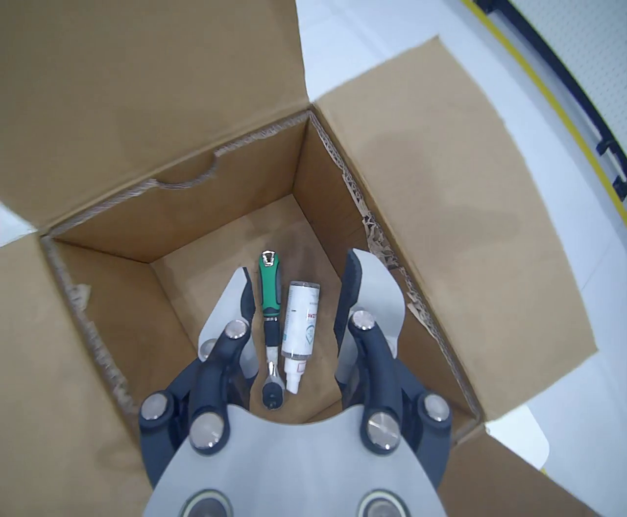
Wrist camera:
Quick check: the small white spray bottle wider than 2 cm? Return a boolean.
true

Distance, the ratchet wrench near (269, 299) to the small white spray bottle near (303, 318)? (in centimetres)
5.1

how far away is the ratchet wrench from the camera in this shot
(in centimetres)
30.7

